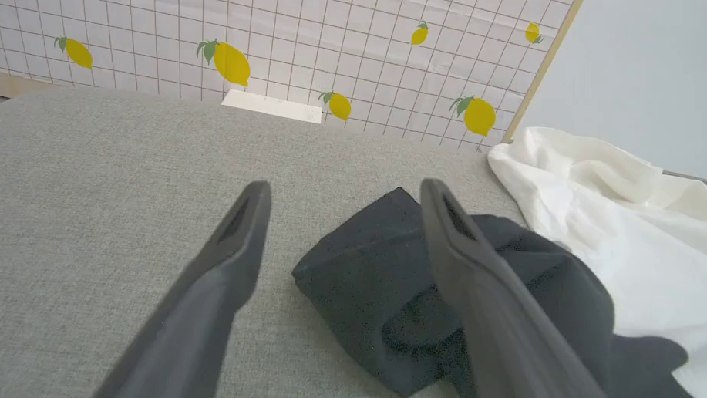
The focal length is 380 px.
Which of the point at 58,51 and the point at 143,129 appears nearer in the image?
the point at 143,129

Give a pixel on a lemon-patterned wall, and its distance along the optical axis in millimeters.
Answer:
(271, 8), 748 millimeters

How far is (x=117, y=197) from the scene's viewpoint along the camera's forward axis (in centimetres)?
23.6

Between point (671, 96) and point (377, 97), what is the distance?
35.78 inches

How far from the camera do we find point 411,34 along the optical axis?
31.28 inches

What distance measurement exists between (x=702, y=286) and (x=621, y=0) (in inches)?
37.62

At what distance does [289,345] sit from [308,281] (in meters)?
0.03

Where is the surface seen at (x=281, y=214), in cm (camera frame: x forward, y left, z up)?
(25.3, 4.9, -1.0)

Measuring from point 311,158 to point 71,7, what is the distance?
2.571ft

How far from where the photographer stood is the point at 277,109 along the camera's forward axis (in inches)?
32.96

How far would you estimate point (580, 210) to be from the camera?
32.8 cm

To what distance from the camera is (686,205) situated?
1.244ft

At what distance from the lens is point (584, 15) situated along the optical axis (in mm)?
956

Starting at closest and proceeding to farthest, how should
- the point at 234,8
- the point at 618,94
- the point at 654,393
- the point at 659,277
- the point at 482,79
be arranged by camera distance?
the point at 654,393 → the point at 659,277 → the point at 234,8 → the point at 482,79 → the point at 618,94

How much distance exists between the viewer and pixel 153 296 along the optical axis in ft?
0.62

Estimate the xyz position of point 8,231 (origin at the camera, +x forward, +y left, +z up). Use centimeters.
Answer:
(19.9, 19.4, -1.9)

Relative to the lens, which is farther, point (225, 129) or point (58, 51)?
point (58, 51)

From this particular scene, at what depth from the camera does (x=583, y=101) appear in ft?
3.67
